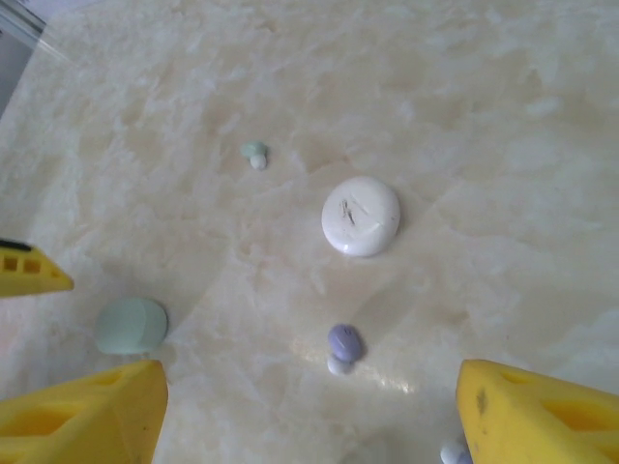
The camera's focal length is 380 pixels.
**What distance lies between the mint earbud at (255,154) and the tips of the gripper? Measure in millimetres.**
Approximately 230 millimeters

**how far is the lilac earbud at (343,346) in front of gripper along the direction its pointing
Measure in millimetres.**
Approximately 96 millimeters

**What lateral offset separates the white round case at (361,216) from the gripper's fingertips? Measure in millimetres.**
Right 30 millimeters

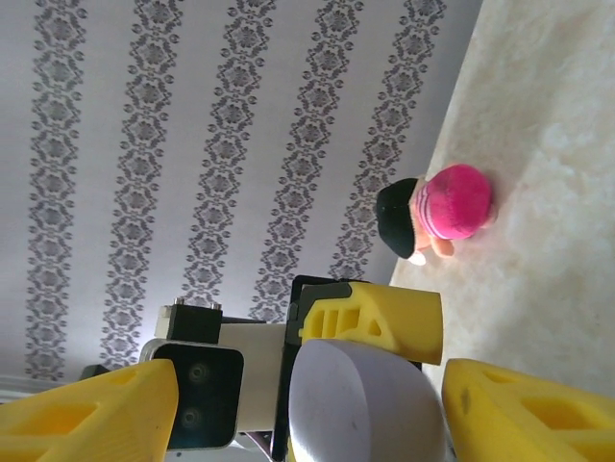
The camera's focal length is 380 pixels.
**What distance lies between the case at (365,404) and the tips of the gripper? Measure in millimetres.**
Approximately 15 millimeters

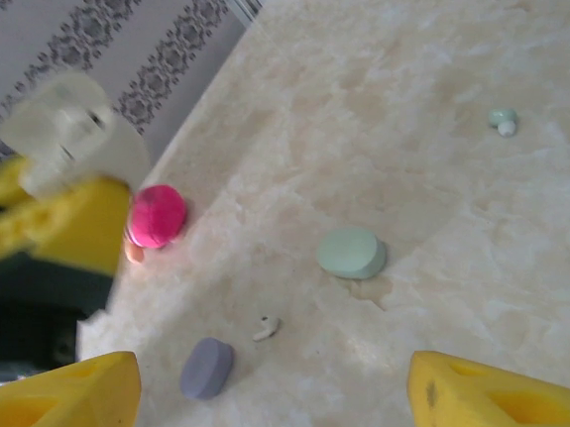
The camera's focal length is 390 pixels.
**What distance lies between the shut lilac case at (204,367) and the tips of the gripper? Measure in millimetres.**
Approximately 298 millimeters

